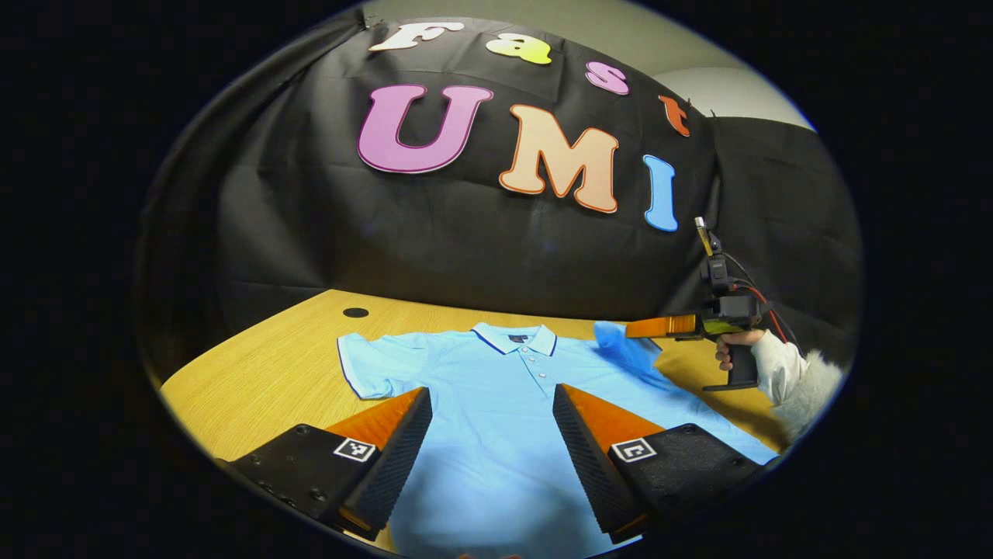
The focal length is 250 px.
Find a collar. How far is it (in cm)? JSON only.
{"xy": [543, 338], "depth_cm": 44.9}
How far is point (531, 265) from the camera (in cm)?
58.7
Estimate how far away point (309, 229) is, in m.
0.472
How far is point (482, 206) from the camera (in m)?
0.535
